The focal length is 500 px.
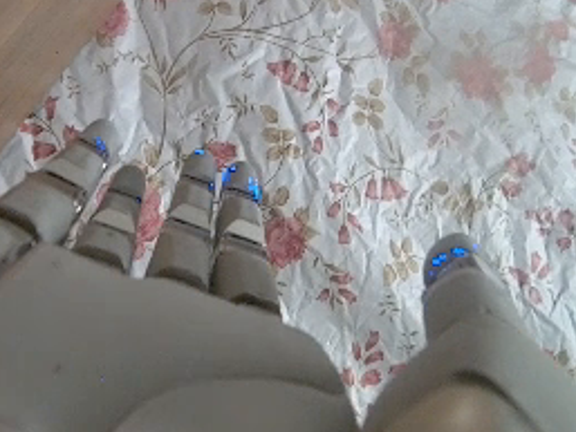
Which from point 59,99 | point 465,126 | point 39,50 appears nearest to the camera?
point 39,50

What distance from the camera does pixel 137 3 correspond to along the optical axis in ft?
1.810

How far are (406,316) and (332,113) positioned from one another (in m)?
0.239

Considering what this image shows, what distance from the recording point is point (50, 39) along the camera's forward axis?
1.347 feet

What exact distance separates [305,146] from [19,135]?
1.053 ft

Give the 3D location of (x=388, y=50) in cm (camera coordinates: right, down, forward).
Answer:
(12.5, -19.7, 64.0)

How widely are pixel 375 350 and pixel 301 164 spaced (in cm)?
21.9

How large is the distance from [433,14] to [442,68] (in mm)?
66

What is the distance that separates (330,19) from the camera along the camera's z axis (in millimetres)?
613

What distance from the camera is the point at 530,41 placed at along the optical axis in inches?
27.64

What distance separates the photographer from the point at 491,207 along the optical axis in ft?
2.207

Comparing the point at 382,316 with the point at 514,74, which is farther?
the point at 514,74

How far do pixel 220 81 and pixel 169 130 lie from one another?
8.1 centimetres

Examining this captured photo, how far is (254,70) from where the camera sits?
581 mm

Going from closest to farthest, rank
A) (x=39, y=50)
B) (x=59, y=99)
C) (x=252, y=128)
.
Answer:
(x=39, y=50) → (x=59, y=99) → (x=252, y=128)

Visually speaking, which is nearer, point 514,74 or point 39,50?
point 39,50

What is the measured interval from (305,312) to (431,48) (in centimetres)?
34.7

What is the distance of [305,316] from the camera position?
60.2 centimetres

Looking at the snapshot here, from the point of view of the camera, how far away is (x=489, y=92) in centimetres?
66.8

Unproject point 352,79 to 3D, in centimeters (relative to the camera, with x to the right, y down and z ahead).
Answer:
(7.7, -15.9, 62.1)

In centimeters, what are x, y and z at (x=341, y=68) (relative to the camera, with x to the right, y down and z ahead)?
(6.3, -17.1, 61.6)

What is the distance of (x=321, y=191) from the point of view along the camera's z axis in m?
0.597

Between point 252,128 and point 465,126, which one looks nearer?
point 252,128
